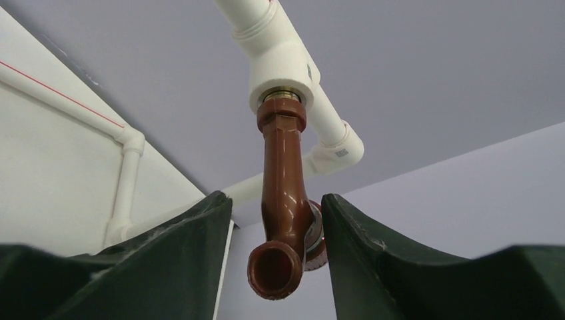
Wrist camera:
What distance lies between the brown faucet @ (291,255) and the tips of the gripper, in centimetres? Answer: 4.8
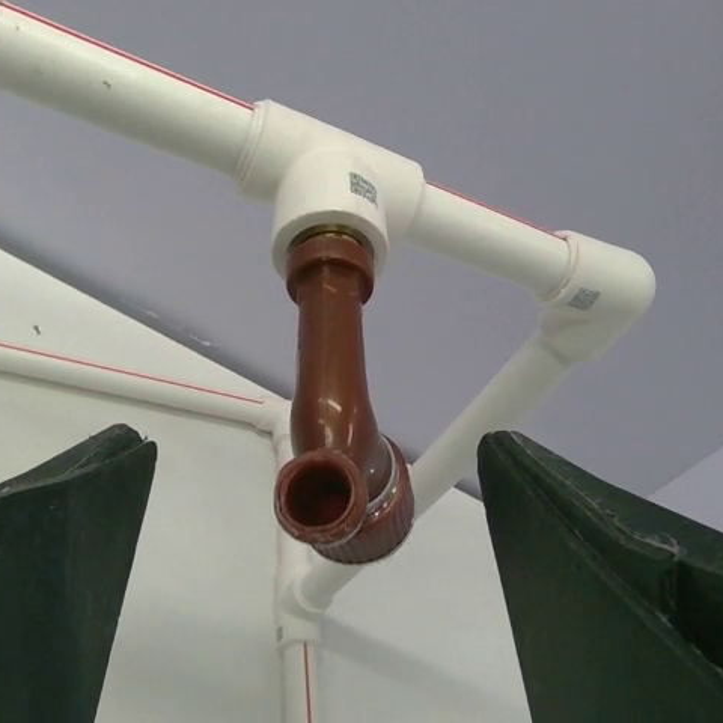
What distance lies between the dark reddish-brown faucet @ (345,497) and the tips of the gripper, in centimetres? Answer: 1.5
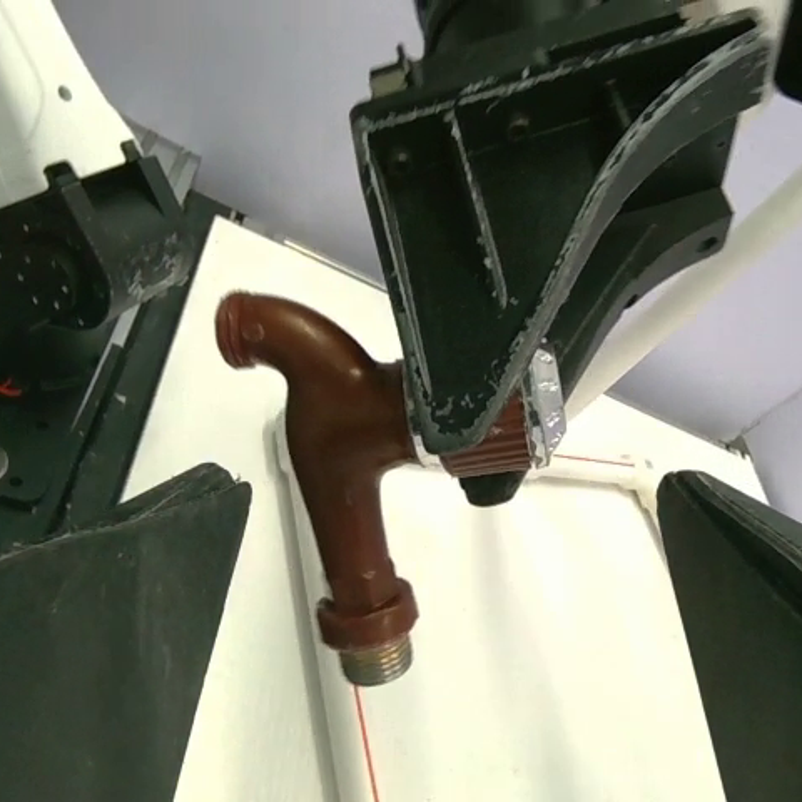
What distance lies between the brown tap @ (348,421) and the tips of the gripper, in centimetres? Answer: 4.1
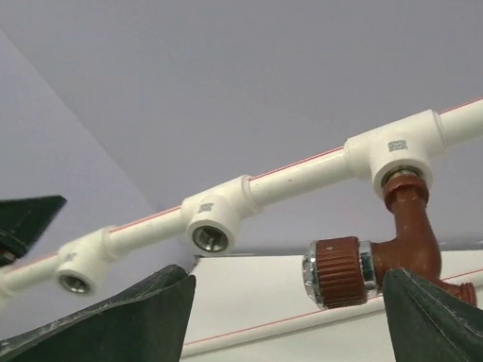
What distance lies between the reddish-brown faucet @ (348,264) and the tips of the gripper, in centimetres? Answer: 6.7
